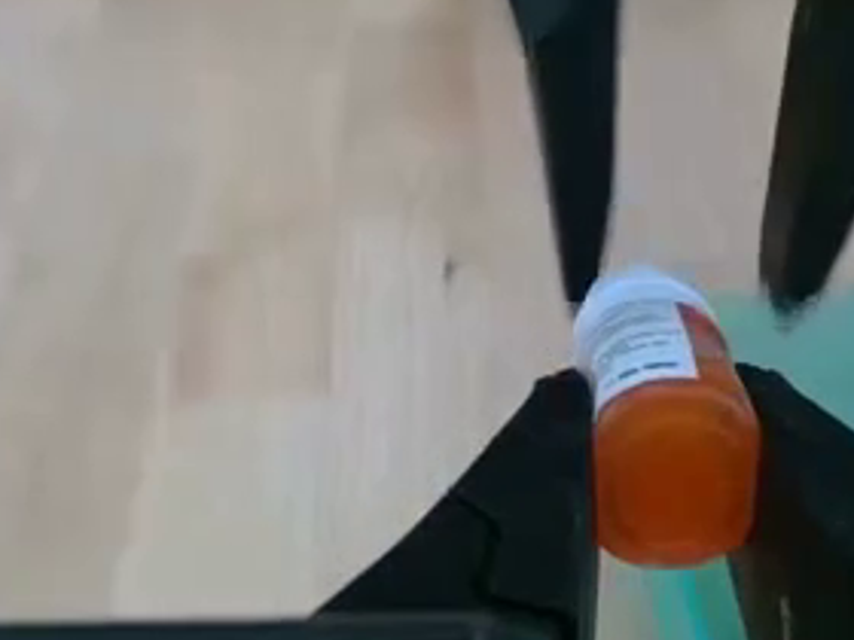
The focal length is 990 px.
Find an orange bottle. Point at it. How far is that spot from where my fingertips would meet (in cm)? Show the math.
Where the fingertips would meet: pixel (649, 399), depth ~ 11.0 cm
Orange bottle: pixel (675, 446), depth ~ 9.1 cm
Ahead = object depth - fingertip depth = 9.1 - 11.0 = -1.9 cm
Right of the fingertips ~ 0.1 cm
Down from the fingertips ~ 0.1 cm
Distance = sqrt(ahead**2 + right**2 + down**2) = sqrt((-1.9)**2 + 0.1**2 + 0.1**2) = 1.9 cm
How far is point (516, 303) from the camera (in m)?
0.293
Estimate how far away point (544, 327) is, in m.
0.287
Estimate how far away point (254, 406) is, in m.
0.268
